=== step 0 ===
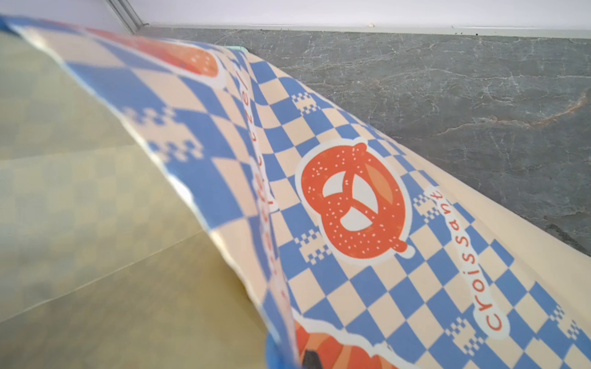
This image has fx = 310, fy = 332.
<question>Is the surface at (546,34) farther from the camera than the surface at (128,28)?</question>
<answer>no</answer>
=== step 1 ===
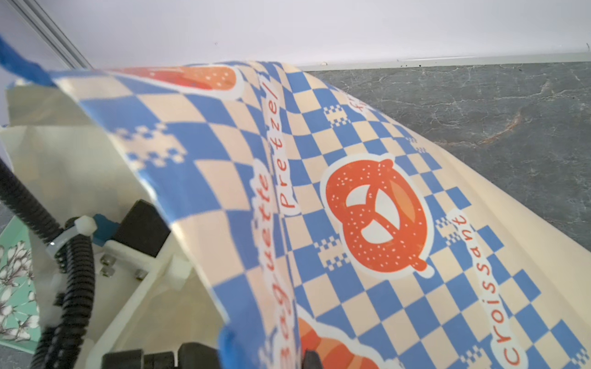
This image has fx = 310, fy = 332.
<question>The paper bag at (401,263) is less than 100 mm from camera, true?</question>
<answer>no</answer>
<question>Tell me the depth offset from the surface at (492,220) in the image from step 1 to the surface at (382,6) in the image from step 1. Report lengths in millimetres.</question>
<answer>284 mm</answer>
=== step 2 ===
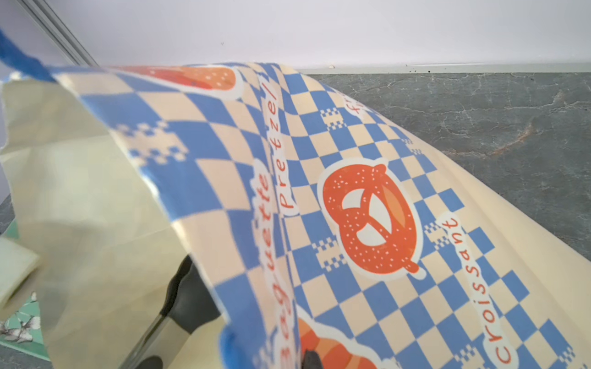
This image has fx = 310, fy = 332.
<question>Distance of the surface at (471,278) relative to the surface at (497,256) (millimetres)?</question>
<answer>32 mm</answer>
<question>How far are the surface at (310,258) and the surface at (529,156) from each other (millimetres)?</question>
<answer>381 mm</answer>
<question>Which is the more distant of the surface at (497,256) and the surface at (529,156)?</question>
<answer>the surface at (529,156)</answer>
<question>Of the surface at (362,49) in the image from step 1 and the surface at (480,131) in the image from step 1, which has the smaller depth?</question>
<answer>the surface at (480,131) in the image from step 1</answer>
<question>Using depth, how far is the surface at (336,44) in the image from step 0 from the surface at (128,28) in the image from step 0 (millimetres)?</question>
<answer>579 mm</answer>
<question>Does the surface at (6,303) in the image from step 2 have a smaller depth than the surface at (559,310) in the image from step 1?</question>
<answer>yes</answer>
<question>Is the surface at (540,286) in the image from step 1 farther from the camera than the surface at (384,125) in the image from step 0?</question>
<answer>no</answer>
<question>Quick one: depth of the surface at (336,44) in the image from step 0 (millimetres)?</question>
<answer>545 mm</answer>
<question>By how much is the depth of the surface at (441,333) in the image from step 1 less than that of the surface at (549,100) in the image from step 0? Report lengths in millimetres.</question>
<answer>231 mm</answer>
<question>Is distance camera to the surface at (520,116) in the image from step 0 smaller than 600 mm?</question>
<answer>yes</answer>
